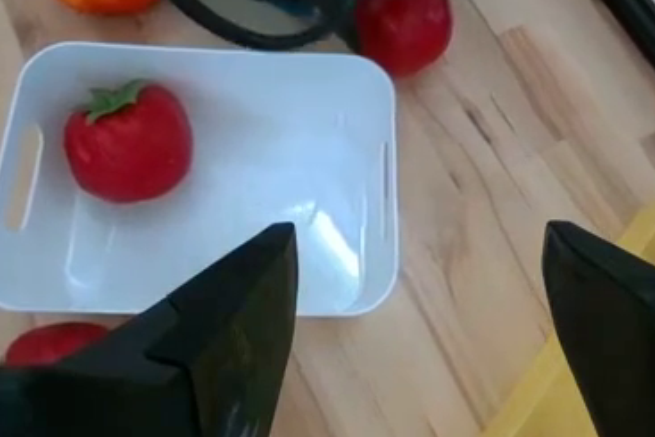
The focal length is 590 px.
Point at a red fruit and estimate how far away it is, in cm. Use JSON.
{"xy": [129, 140], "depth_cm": 30.8}
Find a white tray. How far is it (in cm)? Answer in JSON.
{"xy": [291, 111], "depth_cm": 36.5}
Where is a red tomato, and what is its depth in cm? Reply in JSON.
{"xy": [49, 343], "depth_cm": 27.6}
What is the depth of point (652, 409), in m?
0.073
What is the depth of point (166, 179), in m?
0.328
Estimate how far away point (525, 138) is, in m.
0.403
